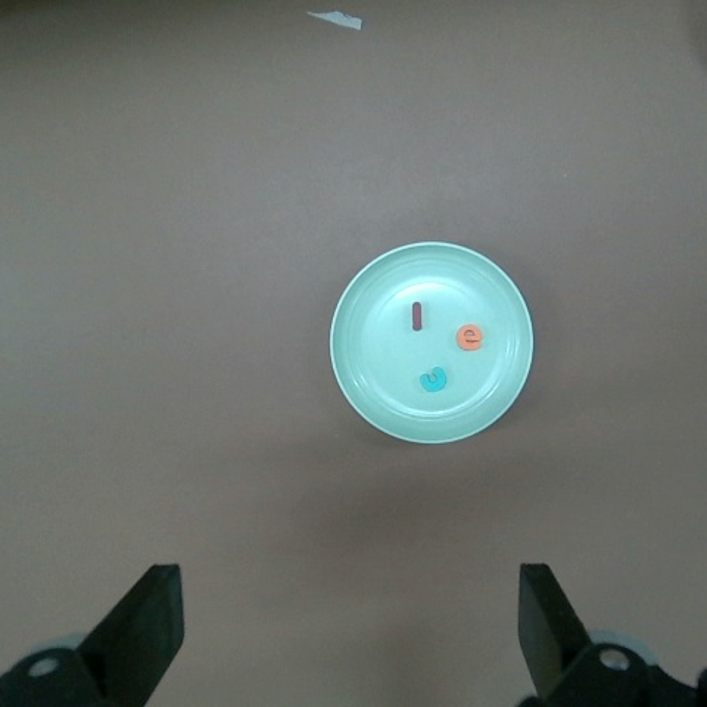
Query: I'm about to grab the round pale green plate. How wide is it? Use m.
Result: 0.197 meters.
Query: distance camera the round pale green plate
Use m.
Result: 0.566 meters.
